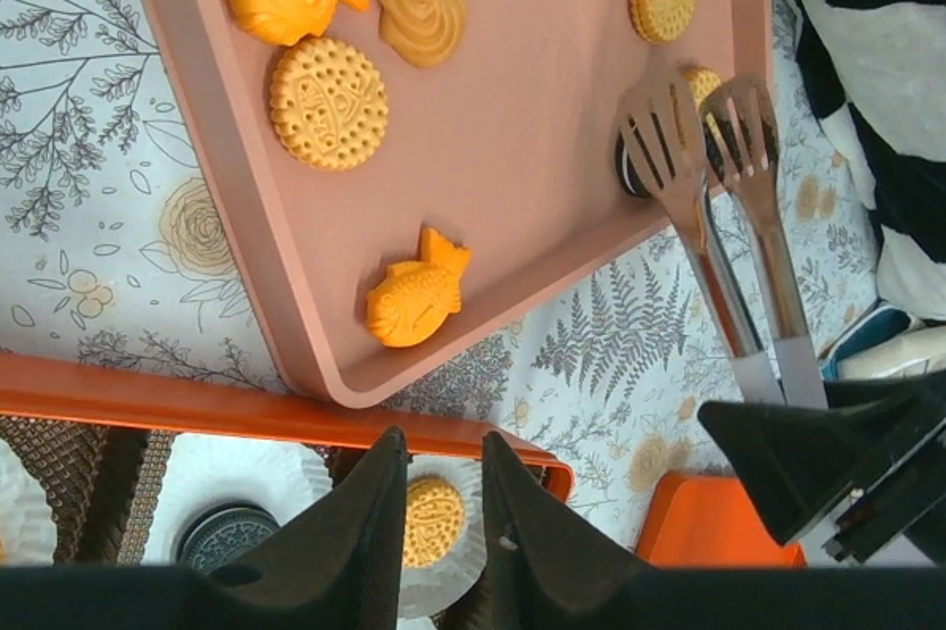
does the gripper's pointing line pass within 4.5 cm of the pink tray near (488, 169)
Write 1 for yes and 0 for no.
0
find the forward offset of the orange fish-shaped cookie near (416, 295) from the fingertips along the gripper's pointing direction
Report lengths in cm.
12.6 cm
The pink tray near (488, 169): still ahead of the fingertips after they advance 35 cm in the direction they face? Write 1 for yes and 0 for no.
0
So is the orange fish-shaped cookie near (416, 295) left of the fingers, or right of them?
left
